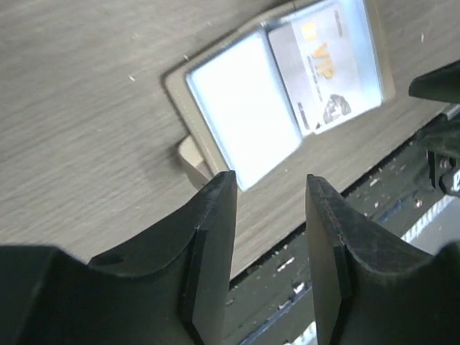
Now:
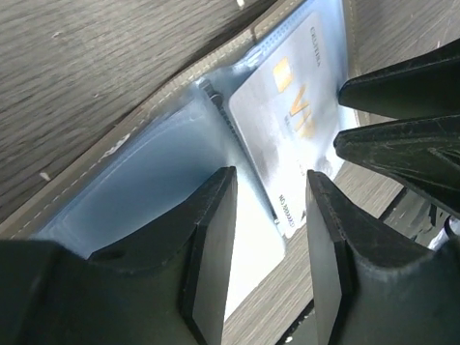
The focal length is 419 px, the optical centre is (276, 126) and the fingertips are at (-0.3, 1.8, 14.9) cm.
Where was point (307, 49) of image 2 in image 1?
[331, 23]
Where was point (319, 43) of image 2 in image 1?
[341, 22]
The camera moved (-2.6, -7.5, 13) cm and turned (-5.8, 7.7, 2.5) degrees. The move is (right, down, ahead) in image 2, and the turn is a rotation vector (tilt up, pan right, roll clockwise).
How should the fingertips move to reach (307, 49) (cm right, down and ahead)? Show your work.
Same point in image 1: (331, 23)
Lens distortion: small
Corrected for the turn = (331, 23) rotated by (5.8, -7.7, -2.5) degrees = (270, -23)
Disparity in y = -23 - 49 = -72 px
Pixels from centre = -23 - 126 = -149 px
Depth = (focal length * move down - pixels from centre * move ahead) / disparity = (419 * (-7.5) - (-149) * 13) / (-72) = (-3142.5 - (-1937)) / (-72) = -1205.5 / (-72) = 16.7 cm
Right of the camera = (x - centre x) * depth / focal length = (307 - 276) * 16.7 / 419 = 1.2 cm
Down from the camera = (y - centre y) * depth / focal length = (49 - 126) * 16.7 / 419 = -3.1 cm
Offset = (right, down, depth) - fingertips = (1.2, -3.1, 16.7) - (-0.3, 1.8, 14.9) = (1.5, -4.9, 1.8) cm
Between the fingers? no
